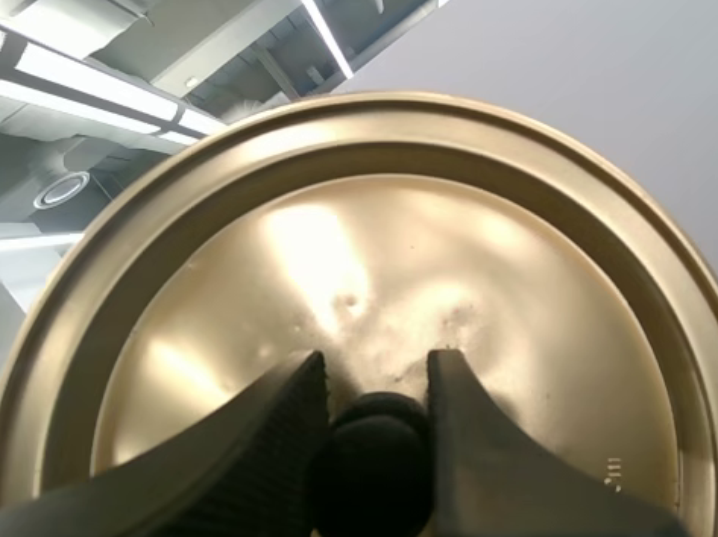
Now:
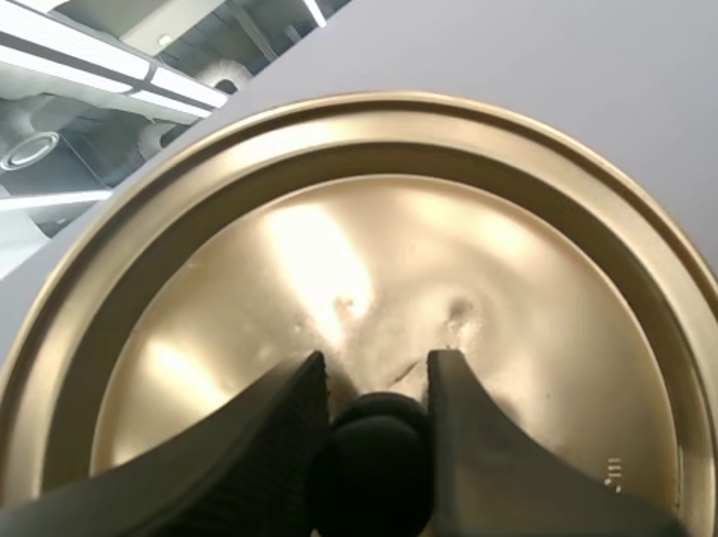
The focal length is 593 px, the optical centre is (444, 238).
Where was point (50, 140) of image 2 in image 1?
[81, 179]
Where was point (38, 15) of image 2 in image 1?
[75, 62]
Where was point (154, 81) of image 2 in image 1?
[181, 122]
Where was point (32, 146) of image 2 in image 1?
[64, 185]
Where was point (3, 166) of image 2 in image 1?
[36, 204]
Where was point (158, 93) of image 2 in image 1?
[185, 133]
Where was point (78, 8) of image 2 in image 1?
[112, 54]
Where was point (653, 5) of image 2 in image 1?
[665, 51]
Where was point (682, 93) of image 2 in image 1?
[696, 134]
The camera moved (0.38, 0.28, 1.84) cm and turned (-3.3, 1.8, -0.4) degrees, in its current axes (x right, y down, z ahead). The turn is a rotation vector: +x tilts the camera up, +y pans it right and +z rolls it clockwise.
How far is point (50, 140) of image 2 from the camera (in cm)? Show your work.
Same point in image 1: (81, 179)
Lens distortion: small
With the camera's turn undone = (81, 179) rotated by (3.3, -1.8, 0.4) degrees = (53, 140)
Shift in x = 53 - 50 = 3 px, too small to triangulate
Depth ~ 309.7 cm
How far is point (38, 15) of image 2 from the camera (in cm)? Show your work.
Same point in image 1: (75, 62)
Lens distortion: small
With the camera's turn undone = (75, 62) rotated by (3.3, -1.8, 0.4) degrees = (42, 17)
Shift in x = 42 - 38 = 4 px, too small to triangulate
Depth ~ 189.5 cm
